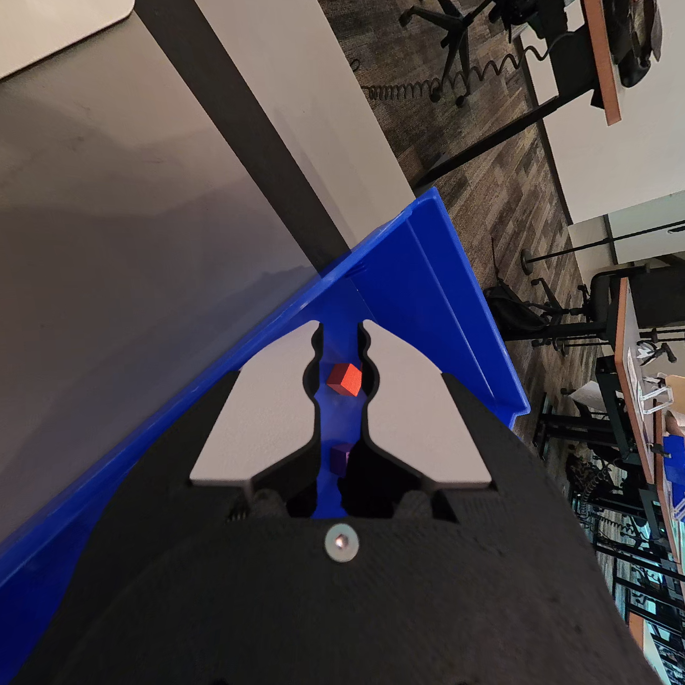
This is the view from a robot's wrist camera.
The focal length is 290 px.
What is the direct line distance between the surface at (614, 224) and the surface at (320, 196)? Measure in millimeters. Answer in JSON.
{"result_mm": 5260}
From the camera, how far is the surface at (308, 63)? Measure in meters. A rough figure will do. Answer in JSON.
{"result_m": 0.26}
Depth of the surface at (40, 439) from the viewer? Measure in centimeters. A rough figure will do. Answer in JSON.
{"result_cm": 14}
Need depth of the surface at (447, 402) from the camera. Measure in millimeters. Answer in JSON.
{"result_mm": 83}
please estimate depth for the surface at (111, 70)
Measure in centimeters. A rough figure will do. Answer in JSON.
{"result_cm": 16}
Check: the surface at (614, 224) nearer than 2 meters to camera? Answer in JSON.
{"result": false}
